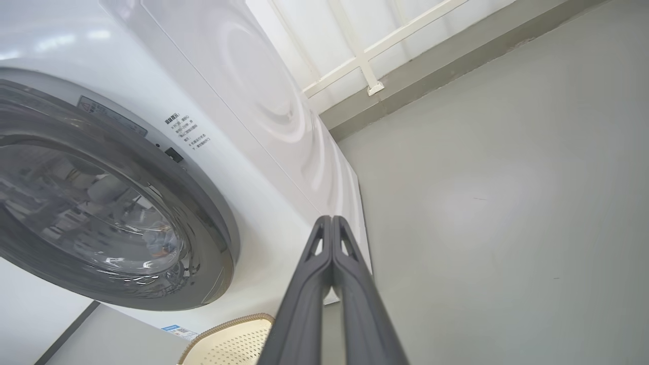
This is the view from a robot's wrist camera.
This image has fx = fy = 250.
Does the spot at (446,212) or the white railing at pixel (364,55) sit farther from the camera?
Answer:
The white railing at pixel (364,55), it's more distant.
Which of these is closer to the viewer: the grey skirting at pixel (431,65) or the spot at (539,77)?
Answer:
The spot at (539,77) is closer to the camera.
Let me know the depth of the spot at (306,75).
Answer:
The depth is 101 cm.
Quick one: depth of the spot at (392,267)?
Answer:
50 cm or so.
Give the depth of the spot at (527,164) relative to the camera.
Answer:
About 48 cm from the camera.
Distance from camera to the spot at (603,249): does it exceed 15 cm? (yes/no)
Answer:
Yes
